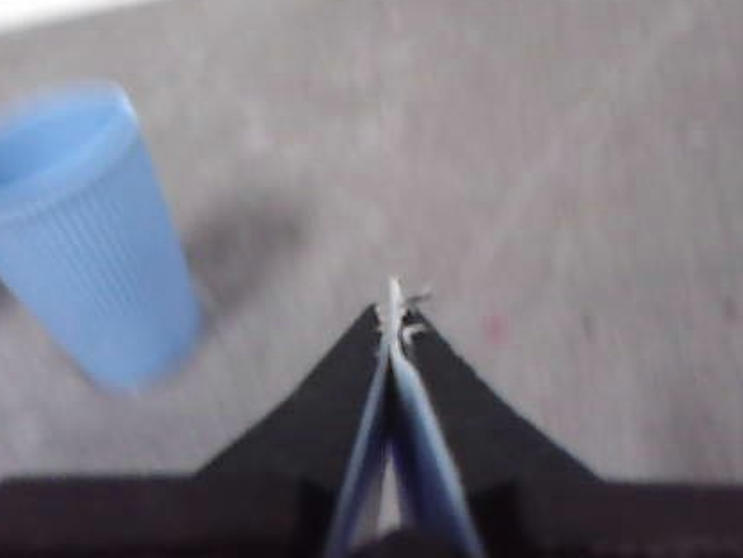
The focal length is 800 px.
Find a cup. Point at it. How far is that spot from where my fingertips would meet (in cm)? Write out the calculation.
Where the fingertips would meet: pixel (392, 325), depth ≈ 13.4 cm
Cup: pixel (48, 189), depth ≈ 29.3 cm
Ahead = object depth - fingertip depth = 29.3 - 13.4 = 15.9 cm
Right of the fingertips ≈ -12.5 cm
Down from the fingertips ≈ -1.9 cm
Straight-line distance = √(ahead² + right² + down²) = √(15.9² + (-12.5)² + (-1.9)²) = 20.3 cm
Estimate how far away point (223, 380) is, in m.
0.338
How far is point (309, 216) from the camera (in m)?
0.420
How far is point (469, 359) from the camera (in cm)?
31.5
